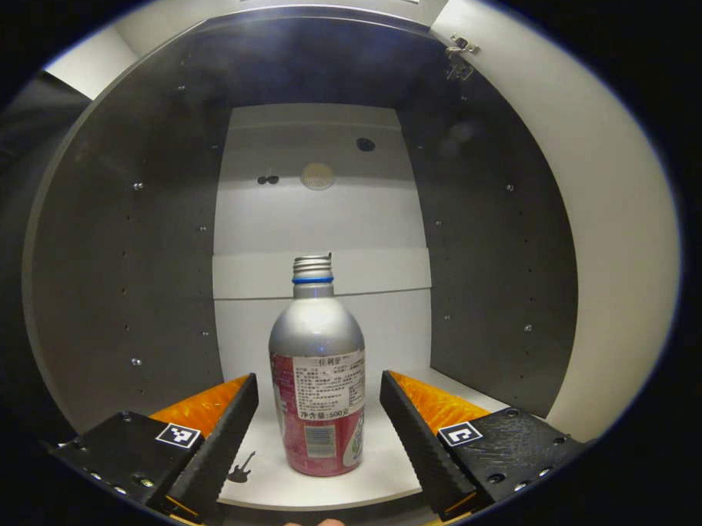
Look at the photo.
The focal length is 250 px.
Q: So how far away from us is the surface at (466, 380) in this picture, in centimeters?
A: Roughly 28.5 centimeters.
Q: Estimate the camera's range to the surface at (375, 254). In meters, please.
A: Roughly 0.392 meters.
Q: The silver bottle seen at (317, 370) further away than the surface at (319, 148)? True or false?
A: False.
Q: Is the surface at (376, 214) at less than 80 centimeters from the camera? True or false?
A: True.
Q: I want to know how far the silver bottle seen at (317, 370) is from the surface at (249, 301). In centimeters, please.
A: Roughly 25.9 centimeters.
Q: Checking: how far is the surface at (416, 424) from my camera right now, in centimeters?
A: Roughly 8.7 centimeters.
